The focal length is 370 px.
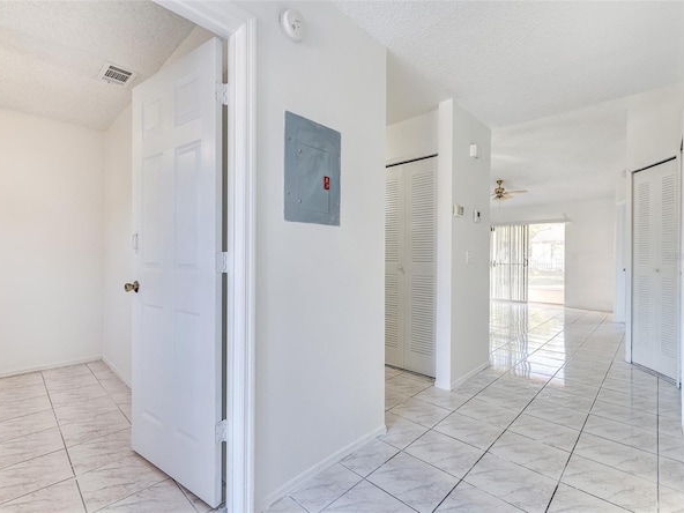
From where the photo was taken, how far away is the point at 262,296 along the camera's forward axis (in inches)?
67.1

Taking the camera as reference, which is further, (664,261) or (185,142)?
(664,261)

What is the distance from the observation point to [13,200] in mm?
3510

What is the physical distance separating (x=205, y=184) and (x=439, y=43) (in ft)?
5.59

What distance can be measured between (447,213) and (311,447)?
2.12m

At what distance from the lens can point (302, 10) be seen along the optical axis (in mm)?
1865

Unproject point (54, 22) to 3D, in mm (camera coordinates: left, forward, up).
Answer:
(1708, 2194, 1391)

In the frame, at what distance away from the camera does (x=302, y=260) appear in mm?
1875

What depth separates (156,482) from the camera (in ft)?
6.18

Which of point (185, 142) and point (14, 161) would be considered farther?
point (14, 161)

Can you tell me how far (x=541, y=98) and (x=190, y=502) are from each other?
3621mm

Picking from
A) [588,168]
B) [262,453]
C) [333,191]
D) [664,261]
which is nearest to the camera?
[262,453]

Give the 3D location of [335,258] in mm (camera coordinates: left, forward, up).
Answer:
(36, 2056, -10)

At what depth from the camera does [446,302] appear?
316 centimetres

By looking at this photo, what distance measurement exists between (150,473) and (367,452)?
1.18m

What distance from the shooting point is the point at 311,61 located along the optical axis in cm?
191

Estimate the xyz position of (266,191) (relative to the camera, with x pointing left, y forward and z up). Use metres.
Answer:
(0.35, 1.71, 0.30)

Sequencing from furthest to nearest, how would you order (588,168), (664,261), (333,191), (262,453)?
(588,168) → (664,261) → (333,191) → (262,453)

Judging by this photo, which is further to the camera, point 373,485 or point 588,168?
point 588,168

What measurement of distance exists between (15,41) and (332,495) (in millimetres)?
3317

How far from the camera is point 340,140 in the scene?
207cm

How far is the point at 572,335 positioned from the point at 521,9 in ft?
15.3

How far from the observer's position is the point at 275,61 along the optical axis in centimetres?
174
